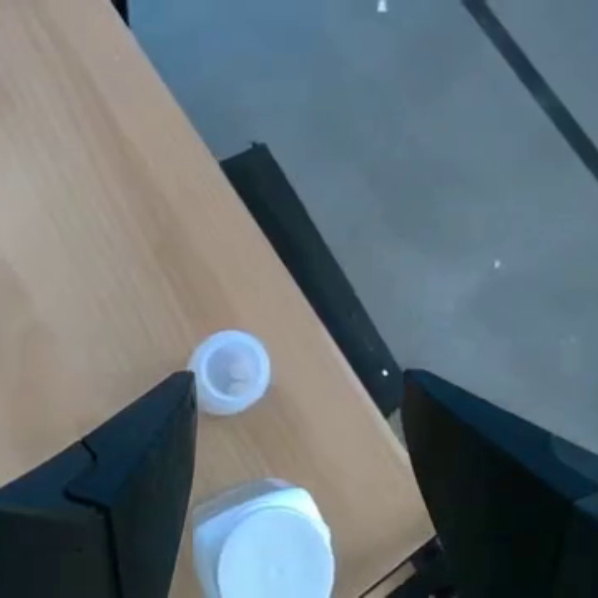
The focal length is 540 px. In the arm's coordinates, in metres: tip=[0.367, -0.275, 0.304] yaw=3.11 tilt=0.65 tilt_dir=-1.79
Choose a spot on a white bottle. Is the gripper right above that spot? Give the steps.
White bottle: at (263, 545)
Spot straight below the gripper: (231, 431)
Error right in the image ~ 0.003 m
Error up in the image ~ -0.040 m
Image right, in the arm's axes = (cos(yaw), sin(yaw)) = (cos(3.11), sin(3.11)) = (-1.000, 0.032)
Image up, in the arm's axes = (-sin(yaw), cos(yaw)) = (-0.032, -1.000)
Move = error right * image right + error up * image up = 0.003 * (-1.000, 0.032) + (-0.040) * (-0.032, -1.000) = (-0.002, 0.040) m
Goal = tip + move = (0.367, -0.275) + (-0.002, 0.040) = (0.365, -0.235) m
Length of the move = sqrt((-0.002)**2 + 0.040**2) = 0.040 m
Lined up (within 0.02 m)? 0.040 >= 0.02, so no
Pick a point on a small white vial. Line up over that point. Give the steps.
Small white vial: at (231, 369)
Spot straight below the gripper: (231, 431)
Error right in the image ~ -0.006 m
Error up in the image ~ 0.021 m
Image right, in the arm's axes = (cos(yaw), sin(yaw)) = (cos(3.11), sin(3.11)) = (-1.000, 0.032)
Image up, in the arm's axes = (-sin(yaw), cos(yaw)) = (-0.032, -1.000)
Move = error right * image right + error up * image up = -0.006 * (-1.000, 0.032) + 0.021 * (-0.032, -1.000) = (0.005, -0.021) m
Goal = tip + move = (0.367, -0.275) + (0.005, -0.021) = (0.372, -0.296) m
Length of the move = sqrt(0.005**2 + (-0.021)**2) = 0.022 m
Lined up before the move (within 0.02 m)? 0.022 >= 0.02, so no
